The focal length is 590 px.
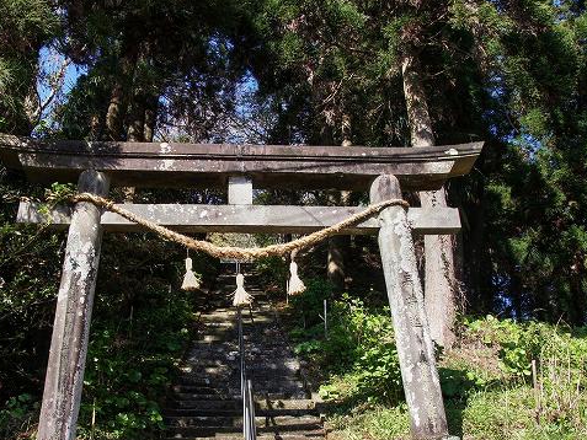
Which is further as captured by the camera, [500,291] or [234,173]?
[500,291]

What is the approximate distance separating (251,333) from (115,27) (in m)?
5.86

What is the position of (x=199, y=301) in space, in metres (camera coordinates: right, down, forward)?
(-2.13, 1.86, 13.17)

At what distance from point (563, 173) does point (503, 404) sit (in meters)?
5.17

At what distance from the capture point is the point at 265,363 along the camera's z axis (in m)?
9.40

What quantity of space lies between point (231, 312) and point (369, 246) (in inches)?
212

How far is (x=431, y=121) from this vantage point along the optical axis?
9.60m

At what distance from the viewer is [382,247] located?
6120 millimetres

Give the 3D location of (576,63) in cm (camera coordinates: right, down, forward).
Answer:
(457, -253, 1008)

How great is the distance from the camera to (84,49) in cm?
831

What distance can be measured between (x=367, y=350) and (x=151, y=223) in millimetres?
3148

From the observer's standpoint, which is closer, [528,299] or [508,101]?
[508,101]

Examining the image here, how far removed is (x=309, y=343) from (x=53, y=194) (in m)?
4.65

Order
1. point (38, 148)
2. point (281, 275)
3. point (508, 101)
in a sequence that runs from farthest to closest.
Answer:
1. point (281, 275)
2. point (508, 101)
3. point (38, 148)

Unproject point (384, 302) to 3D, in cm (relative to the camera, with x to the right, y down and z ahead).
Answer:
(185, 171, 1217)

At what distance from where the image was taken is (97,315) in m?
8.22

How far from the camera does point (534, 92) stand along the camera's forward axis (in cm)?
1000

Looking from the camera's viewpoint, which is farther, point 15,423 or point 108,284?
point 108,284

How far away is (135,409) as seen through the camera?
6.56 m

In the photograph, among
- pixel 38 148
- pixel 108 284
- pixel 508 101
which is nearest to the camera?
pixel 38 148

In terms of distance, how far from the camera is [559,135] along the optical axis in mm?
10252

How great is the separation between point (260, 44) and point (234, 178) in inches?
251

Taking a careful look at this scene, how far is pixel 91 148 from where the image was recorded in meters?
5.77
